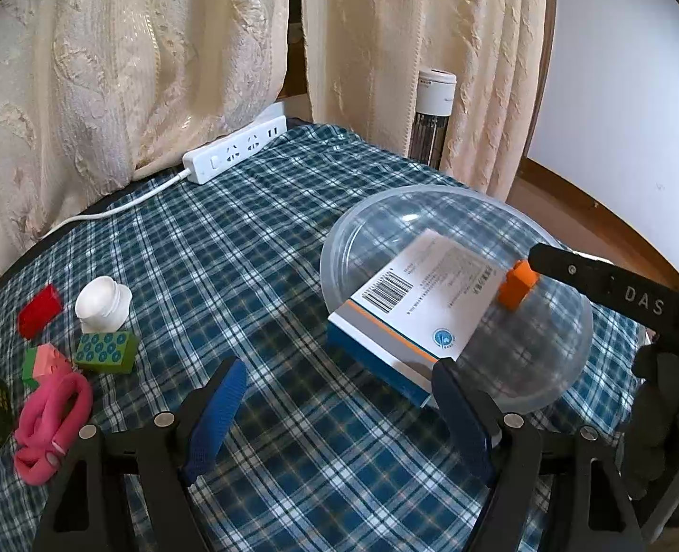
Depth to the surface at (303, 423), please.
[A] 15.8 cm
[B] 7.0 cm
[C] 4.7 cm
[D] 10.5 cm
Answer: [A]
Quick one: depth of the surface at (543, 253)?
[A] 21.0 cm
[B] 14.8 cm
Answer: [B]
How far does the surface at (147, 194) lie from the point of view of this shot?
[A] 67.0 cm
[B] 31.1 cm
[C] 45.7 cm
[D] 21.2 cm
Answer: [B]
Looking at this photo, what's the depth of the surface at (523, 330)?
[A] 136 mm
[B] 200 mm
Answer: [B]
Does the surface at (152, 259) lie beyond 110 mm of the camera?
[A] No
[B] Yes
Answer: [B]
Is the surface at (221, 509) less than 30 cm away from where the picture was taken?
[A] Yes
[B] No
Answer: [A]
